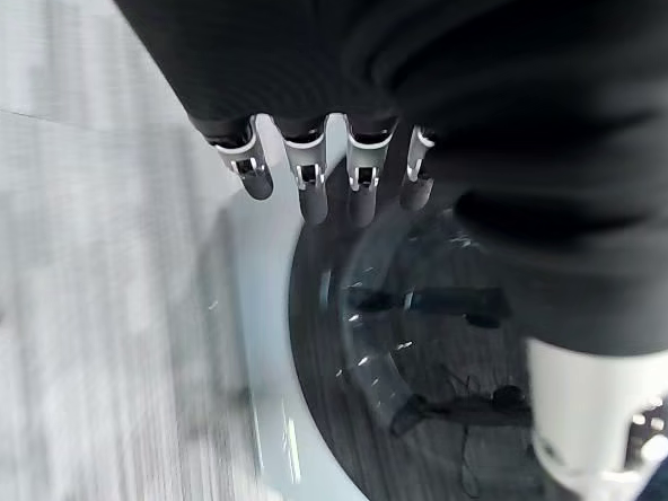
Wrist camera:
**Is the spot at pixel (483, 5) more in the foreground than the spot at pixel (612, 396)? Yes or no?**
yes

**depth check: the spot at pixel (666, 429) vs the spot at pixel (507, 251), which is farther**
the spot at pixel (666, 429)

**Find the distance between the spot at pixel (644, 328) and the camera. Give it in centimetres.**
8.4 centimetres

